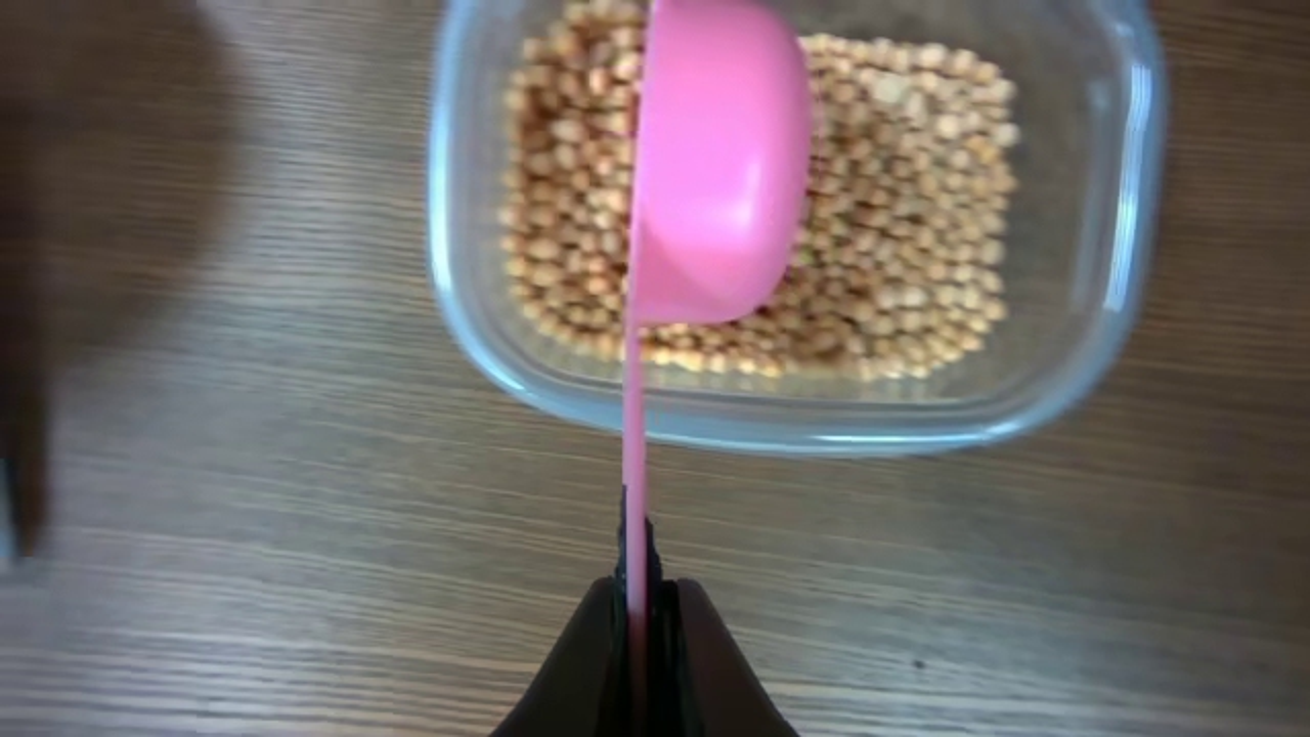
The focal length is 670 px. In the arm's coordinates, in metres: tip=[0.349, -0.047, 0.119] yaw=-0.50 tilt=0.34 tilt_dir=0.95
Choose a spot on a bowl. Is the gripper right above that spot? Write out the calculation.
Bowl: pixel (1075, 48)
Going straight down, the gripper lands at: (634, 436)
Error right in the picture ≈ 0.100 m
Error up in the picture ≈ 0.103 m
Picture right, in the arm's axes = (cos(yaw), sin(yaw)) = (cos(-0.50), sin(-0.50)) = (0.878, -0.479)
Picture up, in the arm's axes = (-sin(yaw), cos(yaw)) = (0.479, 0.878)
Move = error right × picture right + error up × picture up = 0.100 × (0.878, -0.479) + 0.103 × (0.479, 0.878) = (0.137, 0.043) m
Goal = tip + move = (0.349, -0.047) + (0.137, 0.043) = (0.486, -0.004) m
Length of the move = √(0.137² + 0.043²) = 0.144 m
Lined up (within 0.02 m)? 0.144 ≥ 0.02, so no
